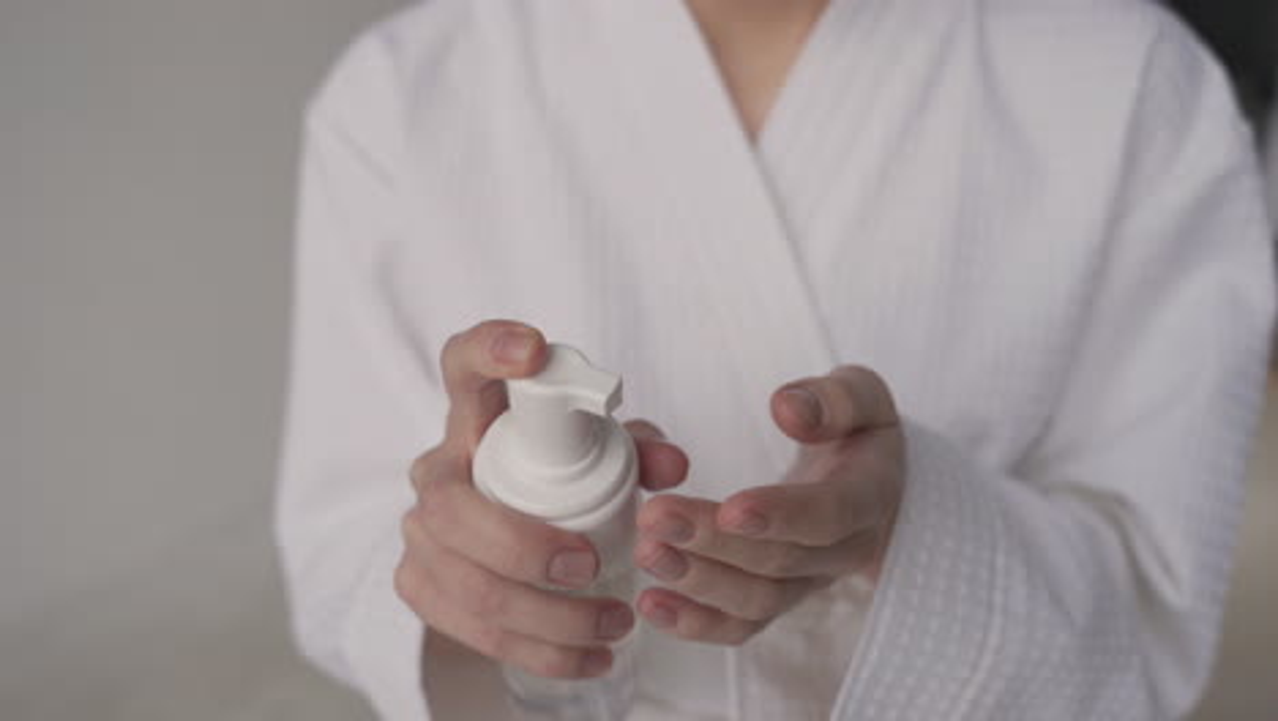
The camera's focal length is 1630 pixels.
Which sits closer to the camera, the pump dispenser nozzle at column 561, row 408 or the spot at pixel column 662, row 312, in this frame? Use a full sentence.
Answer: For the pump dispenser nozzle at column 561, row 408 versus the spot at pixel column 662, row 312, closer to the camera is the pump dispenser nozzle at column 561, row 408.
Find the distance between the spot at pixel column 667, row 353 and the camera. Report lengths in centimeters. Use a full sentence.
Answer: From the lens, the spot at pixel column 667, row 353 is about 67.7 cm away.
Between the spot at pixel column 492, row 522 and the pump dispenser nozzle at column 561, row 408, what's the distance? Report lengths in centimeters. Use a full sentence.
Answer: Measured in 3D, the distance from the spot at pixel column 492, row 522 to the pump dispenser nozzle at column 561, row 408 is 5.4 cm.
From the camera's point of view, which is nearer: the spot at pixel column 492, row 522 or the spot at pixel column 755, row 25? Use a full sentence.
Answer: Weighing the spot at pixel column 492, row 522 against the spot at pixel column 755, row 25 for camera distance, the nearer is the spot at pixel column 492, row 522.
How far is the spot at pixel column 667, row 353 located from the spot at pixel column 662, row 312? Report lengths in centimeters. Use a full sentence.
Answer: A string stretched from the spot at pixel column 667, row 353 to the spot at pixel column 662, row 312 would measure 1.7 cm.
